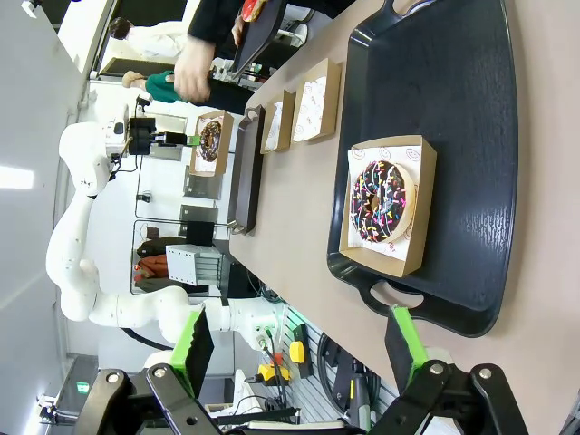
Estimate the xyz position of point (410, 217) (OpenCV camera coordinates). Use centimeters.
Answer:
(12.0, -0.8, 31.6)

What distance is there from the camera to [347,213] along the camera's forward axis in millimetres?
424

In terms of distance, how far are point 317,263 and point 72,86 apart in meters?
3.79

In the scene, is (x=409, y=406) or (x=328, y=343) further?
(x=328, y=343)

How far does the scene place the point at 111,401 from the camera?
0.247 ft

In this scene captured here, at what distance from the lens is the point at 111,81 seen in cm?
352.7

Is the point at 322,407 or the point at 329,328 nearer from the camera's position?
the point at 329,328

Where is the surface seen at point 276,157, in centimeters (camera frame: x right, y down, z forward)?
(-3.6, -17.5, 82.2)

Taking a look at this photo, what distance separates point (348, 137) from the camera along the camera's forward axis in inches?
18.30

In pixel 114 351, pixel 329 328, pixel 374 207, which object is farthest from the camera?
pixel 114 351

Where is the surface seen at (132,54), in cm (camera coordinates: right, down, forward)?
(-210.7, -228.5, 362.0)

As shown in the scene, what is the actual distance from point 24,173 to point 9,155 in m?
0.36

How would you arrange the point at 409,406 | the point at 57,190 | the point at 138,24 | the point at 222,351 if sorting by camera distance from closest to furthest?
the point at 409,406
the point at 57,190
the point at 138,24
the point at 222,351

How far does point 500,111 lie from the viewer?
0.25m

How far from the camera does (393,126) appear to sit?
39.3 centimetres

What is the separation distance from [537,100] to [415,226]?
17.3 cm

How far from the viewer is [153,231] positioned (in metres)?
4.02

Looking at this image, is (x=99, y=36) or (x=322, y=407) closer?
(x=322, y=407)

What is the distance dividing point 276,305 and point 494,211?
897 millimetres

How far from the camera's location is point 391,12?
37.7 cm

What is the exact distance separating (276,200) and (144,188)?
363.1cm

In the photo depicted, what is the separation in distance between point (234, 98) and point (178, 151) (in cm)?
155.2

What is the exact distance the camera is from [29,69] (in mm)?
1810
